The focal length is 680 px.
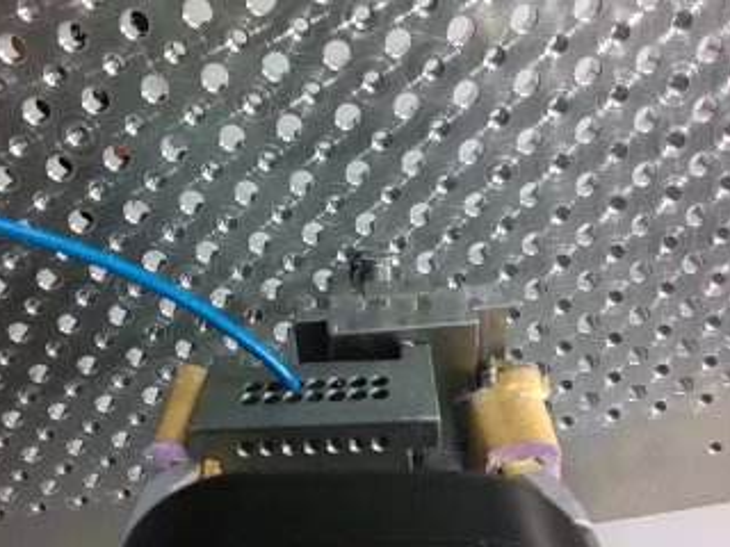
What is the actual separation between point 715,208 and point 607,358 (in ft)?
0.23

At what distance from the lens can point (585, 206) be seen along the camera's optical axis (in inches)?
9.94

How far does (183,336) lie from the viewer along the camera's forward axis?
268mm

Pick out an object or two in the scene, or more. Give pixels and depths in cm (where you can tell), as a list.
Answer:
- blue cable (69, 245)
- connector (313, 413)
- holder (388, 308)
- worktop (603, 137): 24.1 cm

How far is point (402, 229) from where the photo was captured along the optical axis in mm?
252

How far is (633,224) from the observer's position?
0.26 m

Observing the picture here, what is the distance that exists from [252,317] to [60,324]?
2.89 inches

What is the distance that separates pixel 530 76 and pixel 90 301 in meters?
0.18

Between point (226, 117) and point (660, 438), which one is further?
point (660, 438)

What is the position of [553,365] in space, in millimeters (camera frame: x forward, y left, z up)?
(285, -78, -38)

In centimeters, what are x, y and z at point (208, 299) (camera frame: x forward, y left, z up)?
(26.2, 6.0, -1.0)

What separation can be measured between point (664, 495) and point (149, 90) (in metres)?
0.29

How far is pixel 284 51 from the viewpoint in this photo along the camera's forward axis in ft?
0.72

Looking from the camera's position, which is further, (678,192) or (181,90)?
(678,192)

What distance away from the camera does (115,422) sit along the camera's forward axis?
0.29 m

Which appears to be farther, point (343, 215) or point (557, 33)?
point (343, 215)

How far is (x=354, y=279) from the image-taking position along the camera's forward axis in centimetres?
26.0

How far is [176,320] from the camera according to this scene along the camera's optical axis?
0.867 feet
